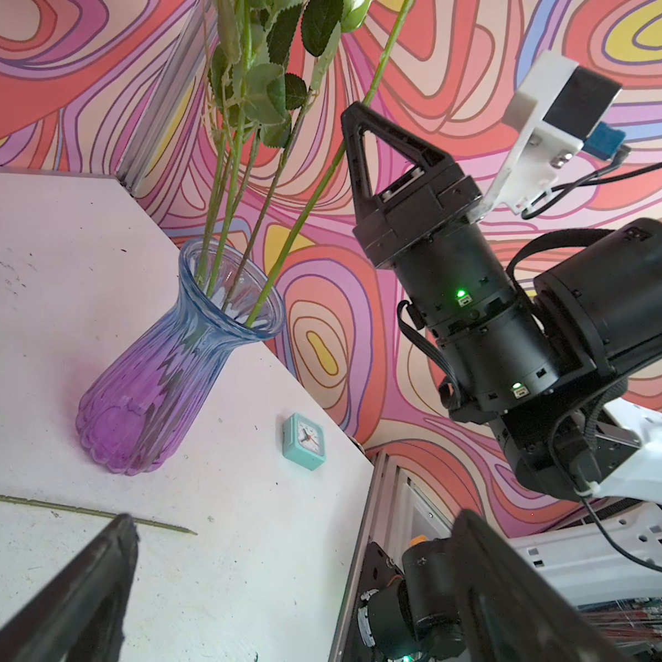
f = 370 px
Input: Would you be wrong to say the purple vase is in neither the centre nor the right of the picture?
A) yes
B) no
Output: B) no
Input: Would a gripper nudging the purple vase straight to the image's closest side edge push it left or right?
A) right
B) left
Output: B) left
